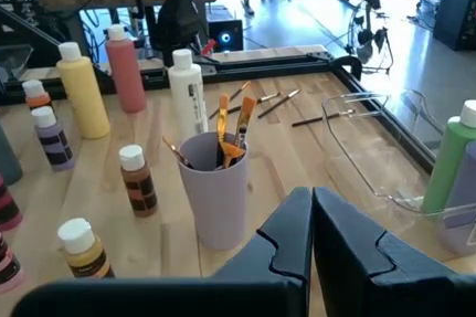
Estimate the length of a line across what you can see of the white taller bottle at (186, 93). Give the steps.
Physical size: about 4.5 cm
Edge pixels: (173, 96), (202, 91)
Apparent size = sqrt((202 - 173)^2 + (96 - 91)^2) = 29 px
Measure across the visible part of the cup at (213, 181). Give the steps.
Physical size: about 14.4 cm
Edge pixels: (213, 131), (213, 249)
Apparent size = 249 - 131 = 118 px
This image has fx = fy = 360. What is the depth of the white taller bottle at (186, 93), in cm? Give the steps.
Depth = focal length * physical size / apparent size = 360 * 4.5 / 29 = 55.9 cm
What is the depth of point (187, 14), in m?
0.715
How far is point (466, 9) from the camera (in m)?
3.011
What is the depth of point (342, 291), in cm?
7.4
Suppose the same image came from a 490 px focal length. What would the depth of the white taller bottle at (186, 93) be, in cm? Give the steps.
Depth = focal length * physical size / apparent size = 490 * 4.5 / 29 = 76.0 cm
